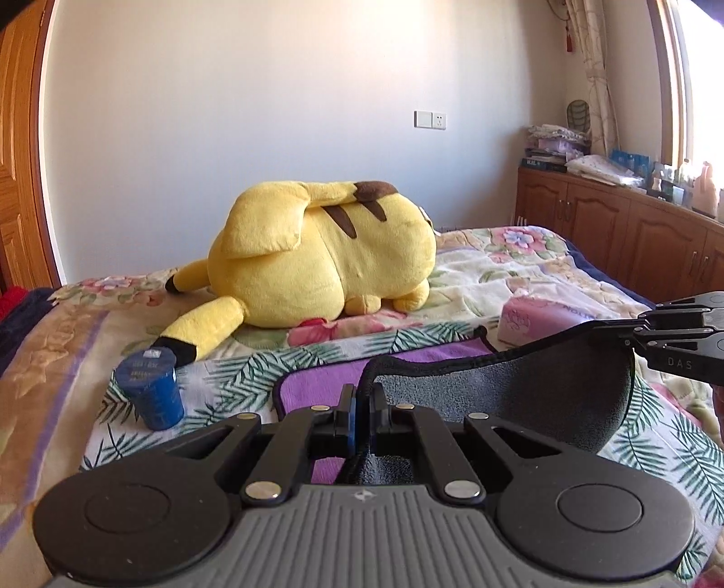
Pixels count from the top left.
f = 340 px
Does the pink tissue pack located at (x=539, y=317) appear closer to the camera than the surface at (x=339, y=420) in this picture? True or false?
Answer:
False
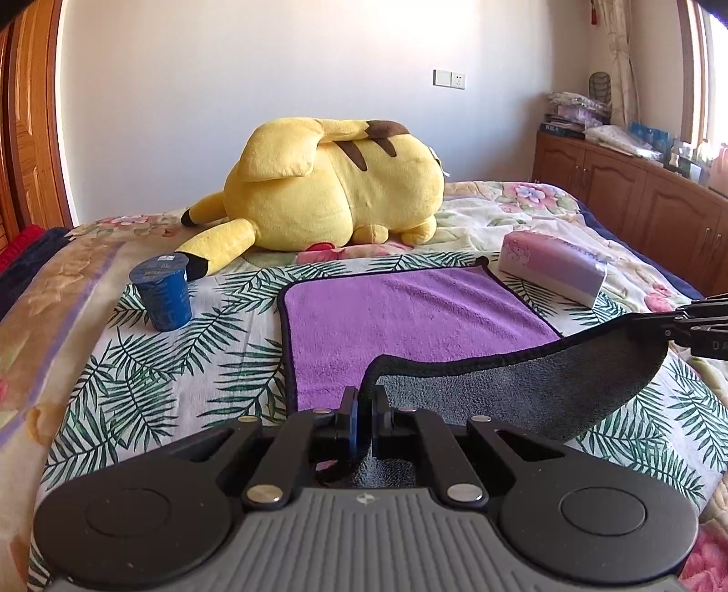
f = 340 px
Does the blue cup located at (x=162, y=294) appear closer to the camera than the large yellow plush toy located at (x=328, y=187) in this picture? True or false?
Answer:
True
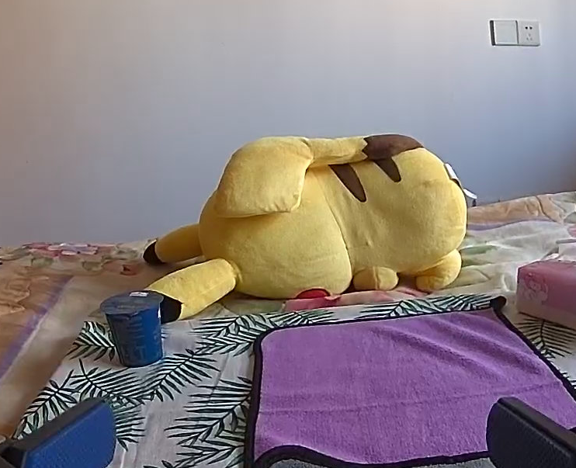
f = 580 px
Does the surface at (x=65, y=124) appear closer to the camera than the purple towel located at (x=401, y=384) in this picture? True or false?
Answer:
False
